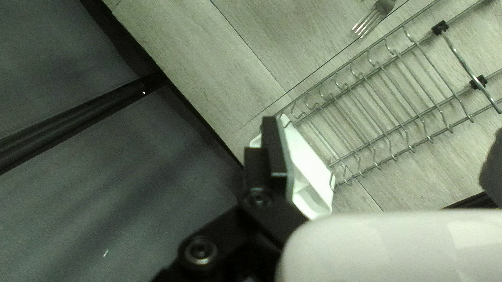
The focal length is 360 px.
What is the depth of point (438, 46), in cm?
48.7
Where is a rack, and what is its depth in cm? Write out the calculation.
Pixel: (377, 109)
Edge pixels: (395, 28), (462, 123)
Span in pixels = √((462 - 395)² + (123 - 28)²) = 116 px
Actual span ≈ 16.5 cm
Distance = focal length × actual span / span in pixels = 360 × 16.5 / 116 = 51.2 cm
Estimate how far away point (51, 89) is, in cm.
56.6
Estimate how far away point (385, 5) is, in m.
0.492
